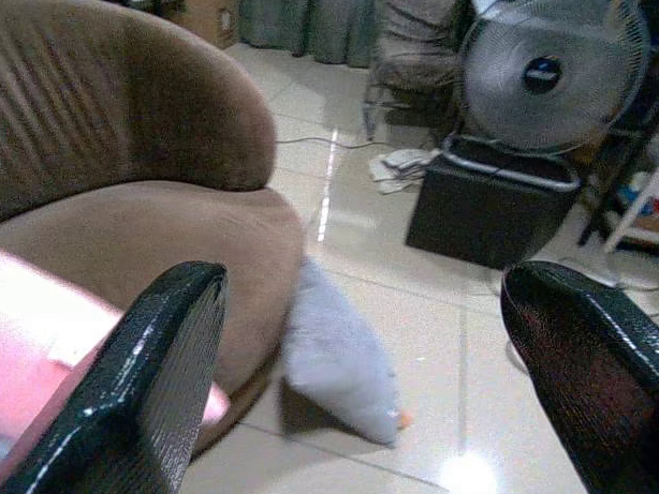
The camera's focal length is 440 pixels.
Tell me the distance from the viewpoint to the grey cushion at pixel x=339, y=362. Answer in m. 0.765 meters
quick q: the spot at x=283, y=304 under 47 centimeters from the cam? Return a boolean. false
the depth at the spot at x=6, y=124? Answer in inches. 31.3 inches
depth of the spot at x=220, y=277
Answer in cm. 9.5 centimeters
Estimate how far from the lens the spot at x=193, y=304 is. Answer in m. 0.076 meters
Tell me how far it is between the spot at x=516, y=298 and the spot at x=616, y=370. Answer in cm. 3.1 centimeters
